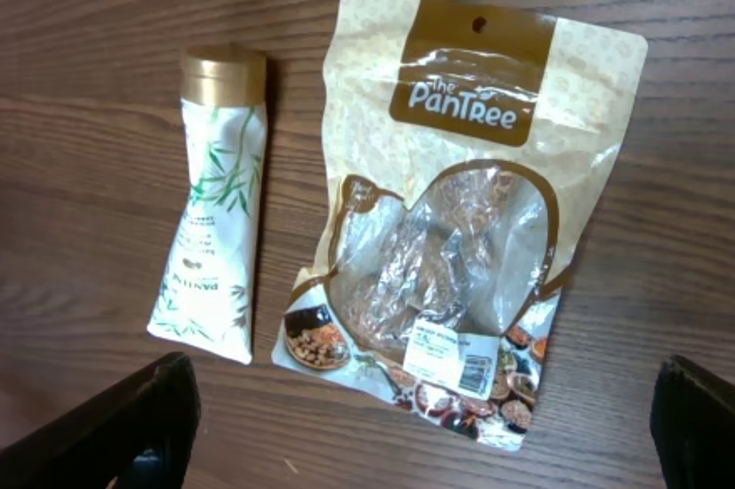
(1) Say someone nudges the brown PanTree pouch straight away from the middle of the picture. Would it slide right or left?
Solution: Right.
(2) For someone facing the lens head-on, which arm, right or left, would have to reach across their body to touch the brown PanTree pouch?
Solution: Right.
